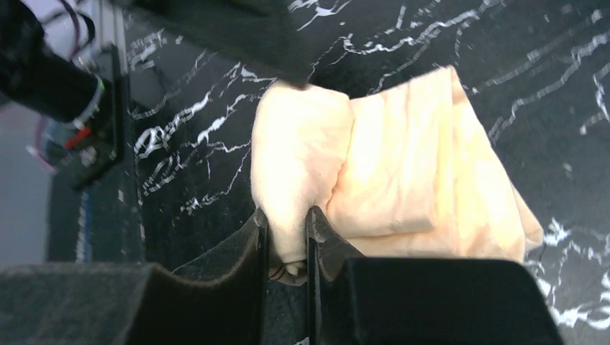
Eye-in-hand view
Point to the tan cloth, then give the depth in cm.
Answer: (403, 173), 13.0 centimetres
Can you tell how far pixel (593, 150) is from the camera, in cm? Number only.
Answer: 12.6
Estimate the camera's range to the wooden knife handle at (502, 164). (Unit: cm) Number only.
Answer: not in this picture
